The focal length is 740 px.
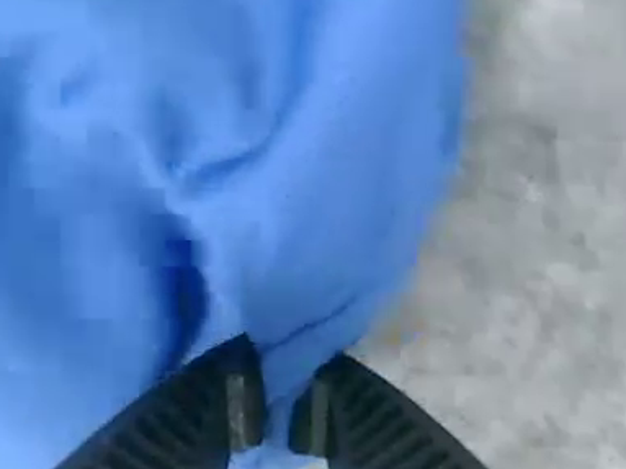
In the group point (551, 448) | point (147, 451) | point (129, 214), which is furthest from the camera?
point (551, 448)

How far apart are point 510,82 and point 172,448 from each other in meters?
0.084

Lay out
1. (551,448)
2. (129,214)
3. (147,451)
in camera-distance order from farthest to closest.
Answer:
(551,448) > (129,214) > (147,451)

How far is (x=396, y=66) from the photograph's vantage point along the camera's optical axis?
118 mm

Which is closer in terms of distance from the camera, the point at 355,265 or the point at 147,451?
the point at 147,451

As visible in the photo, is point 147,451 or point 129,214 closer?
point 147,451

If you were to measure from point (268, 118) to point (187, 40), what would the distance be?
0.018m

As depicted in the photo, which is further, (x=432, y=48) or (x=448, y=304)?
(x=448, y=304)

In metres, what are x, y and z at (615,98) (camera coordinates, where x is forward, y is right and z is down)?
(0.134, 0.054, -0.024)

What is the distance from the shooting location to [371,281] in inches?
5.13

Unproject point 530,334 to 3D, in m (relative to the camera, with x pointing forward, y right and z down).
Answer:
(0.148, 0.043, 0.020)

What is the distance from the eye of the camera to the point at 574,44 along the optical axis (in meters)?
0.131

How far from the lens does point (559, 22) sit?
129 mm

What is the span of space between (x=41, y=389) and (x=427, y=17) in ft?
0.302

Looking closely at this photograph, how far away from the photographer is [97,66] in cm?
12.1

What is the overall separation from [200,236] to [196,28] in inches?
1.33

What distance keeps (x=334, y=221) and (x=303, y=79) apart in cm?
2.4

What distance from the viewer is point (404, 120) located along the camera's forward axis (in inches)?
4.79

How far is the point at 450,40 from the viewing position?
119 mm

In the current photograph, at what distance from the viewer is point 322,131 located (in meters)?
0.119

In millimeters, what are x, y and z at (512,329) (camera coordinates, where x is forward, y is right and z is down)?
(148, 40, 19)

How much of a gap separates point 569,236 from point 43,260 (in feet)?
0.318

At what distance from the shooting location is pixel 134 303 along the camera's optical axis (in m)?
0.130
